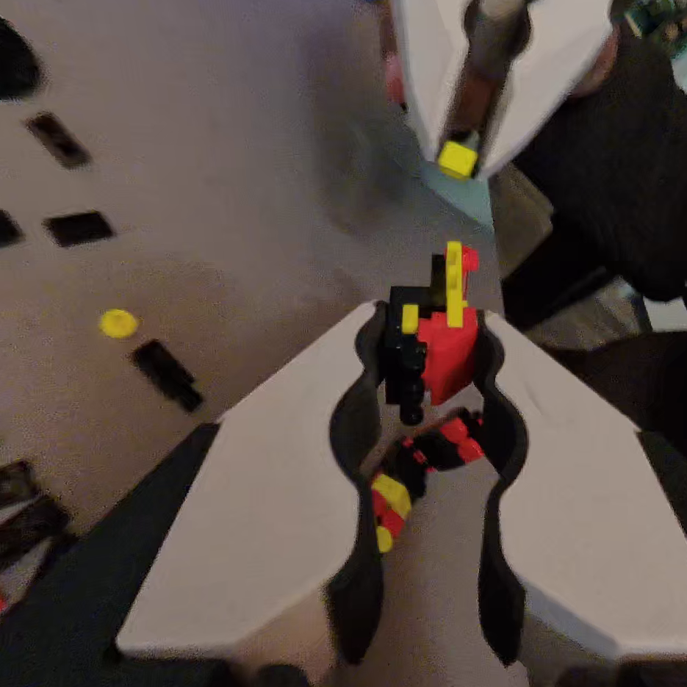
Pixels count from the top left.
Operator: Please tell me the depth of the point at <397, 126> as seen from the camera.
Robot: 355 millimeters
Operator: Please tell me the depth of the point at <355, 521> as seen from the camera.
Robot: 78 millimeters
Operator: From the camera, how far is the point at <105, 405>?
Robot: 162 millimeters
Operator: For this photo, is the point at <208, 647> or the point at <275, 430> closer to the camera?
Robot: the point at <208, 647>
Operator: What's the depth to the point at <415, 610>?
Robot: 191 millimeters
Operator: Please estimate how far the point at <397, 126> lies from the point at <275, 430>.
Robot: 298 millimeters
